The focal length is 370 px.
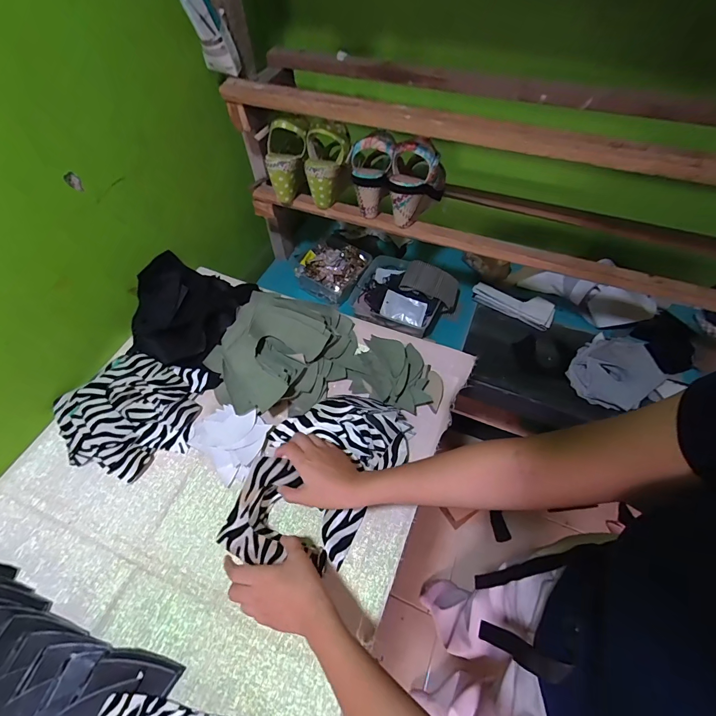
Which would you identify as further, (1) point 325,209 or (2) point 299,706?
(1) point 325,209

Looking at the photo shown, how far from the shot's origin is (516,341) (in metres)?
0.890

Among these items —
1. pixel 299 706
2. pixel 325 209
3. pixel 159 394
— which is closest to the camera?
pixel 299 706

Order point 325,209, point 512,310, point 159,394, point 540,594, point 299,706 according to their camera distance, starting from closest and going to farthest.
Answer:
point 299,706
point 540,594
point 159,394
point 325,209
point 512,310

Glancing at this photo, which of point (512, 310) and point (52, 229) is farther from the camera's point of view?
point (512, 310)

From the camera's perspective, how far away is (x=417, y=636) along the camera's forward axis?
105.5 cm

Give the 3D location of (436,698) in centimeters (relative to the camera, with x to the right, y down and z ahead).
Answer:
(20.4, 88.9, 95.6)

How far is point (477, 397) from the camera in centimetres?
80.8

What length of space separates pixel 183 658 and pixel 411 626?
835 mm

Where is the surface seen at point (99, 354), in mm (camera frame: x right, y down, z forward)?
(-471, -6, 668)

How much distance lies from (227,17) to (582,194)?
783mm

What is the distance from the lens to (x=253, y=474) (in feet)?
1.586

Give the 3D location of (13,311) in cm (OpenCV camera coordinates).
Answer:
(-48.8, -6.6, 51.8)

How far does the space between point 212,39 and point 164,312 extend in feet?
1.512

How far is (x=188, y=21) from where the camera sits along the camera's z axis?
59.8cm

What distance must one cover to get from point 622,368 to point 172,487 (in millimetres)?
892

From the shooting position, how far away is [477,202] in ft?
2.609

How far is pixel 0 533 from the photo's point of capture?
1.737 feet

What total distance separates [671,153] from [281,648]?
0.797 meters

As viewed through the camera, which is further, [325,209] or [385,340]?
[325,209]

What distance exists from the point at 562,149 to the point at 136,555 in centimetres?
82.8

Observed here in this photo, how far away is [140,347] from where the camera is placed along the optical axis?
2.208ft

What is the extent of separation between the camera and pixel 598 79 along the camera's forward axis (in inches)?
25.80
